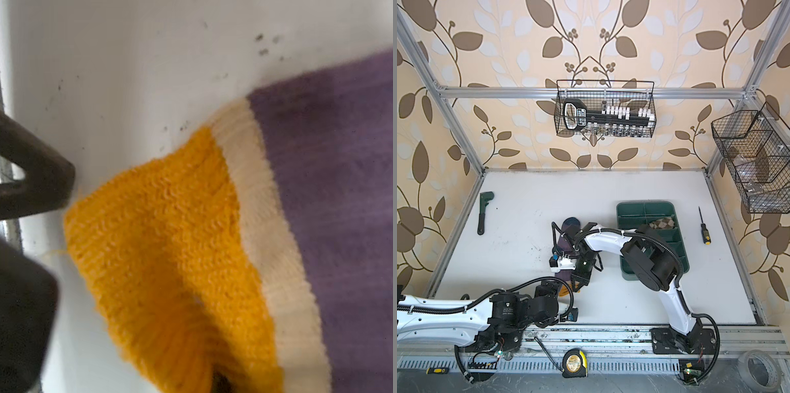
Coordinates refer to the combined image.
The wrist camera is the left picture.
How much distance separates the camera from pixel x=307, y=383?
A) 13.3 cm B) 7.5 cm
B) 7.5 cm
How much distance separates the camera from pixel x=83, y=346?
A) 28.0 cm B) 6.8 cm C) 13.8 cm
C) 13.8 cm
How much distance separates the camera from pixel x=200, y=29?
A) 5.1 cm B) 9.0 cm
B) 9.0 cm
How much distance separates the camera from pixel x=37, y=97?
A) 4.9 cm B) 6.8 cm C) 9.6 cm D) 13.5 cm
D) 13.5 cm
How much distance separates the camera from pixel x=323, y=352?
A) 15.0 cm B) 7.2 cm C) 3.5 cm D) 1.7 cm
B) 7.2 cm
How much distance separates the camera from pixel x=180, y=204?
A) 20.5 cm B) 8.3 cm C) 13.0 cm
B) 8.3 cm
